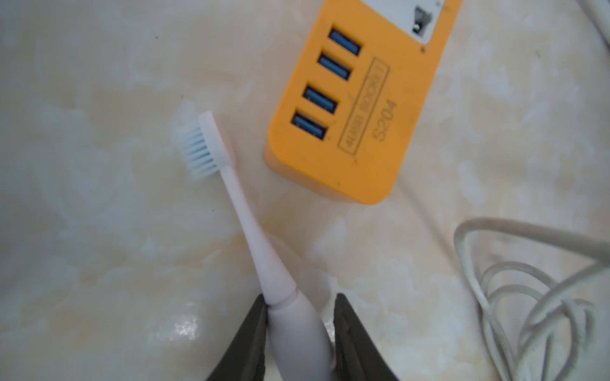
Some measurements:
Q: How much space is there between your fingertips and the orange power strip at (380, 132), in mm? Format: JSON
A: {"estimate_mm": 76}
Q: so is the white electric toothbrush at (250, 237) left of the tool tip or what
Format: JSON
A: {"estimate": true}
